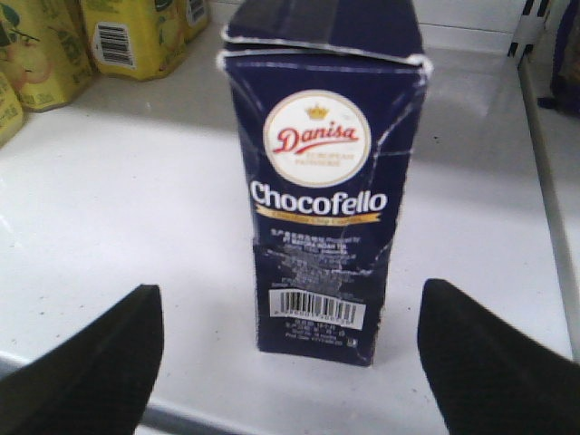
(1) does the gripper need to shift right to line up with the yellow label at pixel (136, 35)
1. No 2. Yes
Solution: 1. No
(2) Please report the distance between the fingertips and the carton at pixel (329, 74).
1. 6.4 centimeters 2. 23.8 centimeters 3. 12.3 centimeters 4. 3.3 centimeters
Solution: 1. 6.4 centimeters
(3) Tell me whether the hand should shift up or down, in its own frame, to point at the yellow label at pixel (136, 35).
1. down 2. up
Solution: 2. up
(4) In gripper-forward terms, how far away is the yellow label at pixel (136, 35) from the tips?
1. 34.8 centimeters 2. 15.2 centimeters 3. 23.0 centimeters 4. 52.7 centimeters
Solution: 3. 23.0 centimeters
